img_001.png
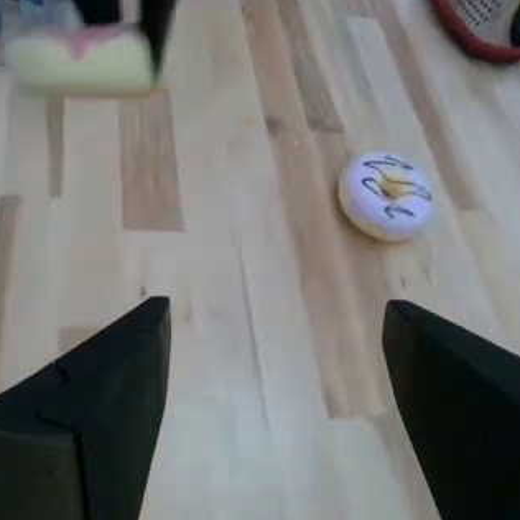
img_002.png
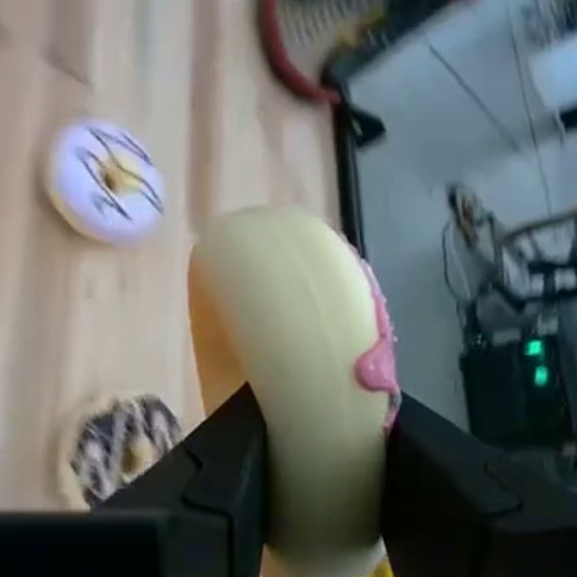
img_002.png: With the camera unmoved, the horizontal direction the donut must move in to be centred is right.
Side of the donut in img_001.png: right.
